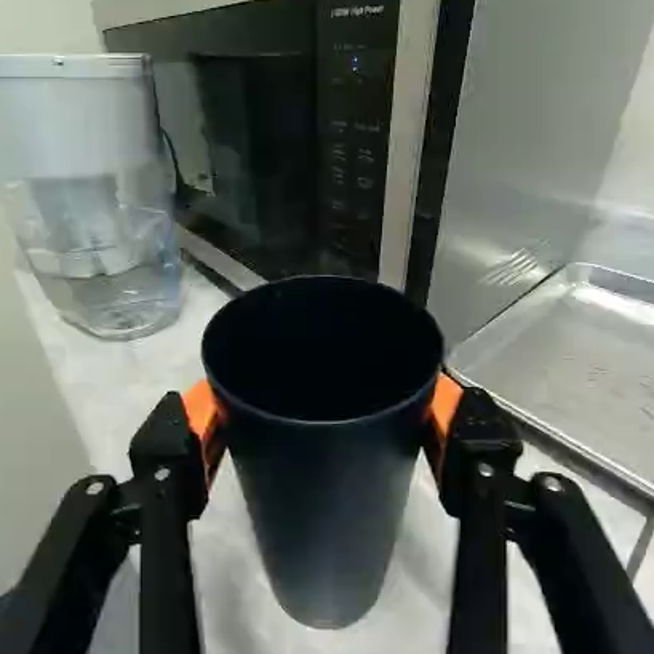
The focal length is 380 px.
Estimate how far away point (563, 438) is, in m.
0.268
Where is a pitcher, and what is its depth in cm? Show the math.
Pixel: (91, 167)
Opposite edges: (41, 55), (97, 336)
Span in the image = √((97 − 41)² + (336 − 55)²) = 287 px
Real span ≈ 25.5 cm
Distance from the camera = focal length × real span ÷ span in the image = 380 × 25.5 ÷ 287 = 33.8 cm
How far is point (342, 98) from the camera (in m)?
0.223
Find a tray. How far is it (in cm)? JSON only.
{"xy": [643, 381], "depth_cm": 34.0}
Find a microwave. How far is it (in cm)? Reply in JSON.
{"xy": [485, 111], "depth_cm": 21.6}
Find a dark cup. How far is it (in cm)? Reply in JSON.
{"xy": [333, 510], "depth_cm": 12.5}
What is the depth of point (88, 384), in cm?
35.5
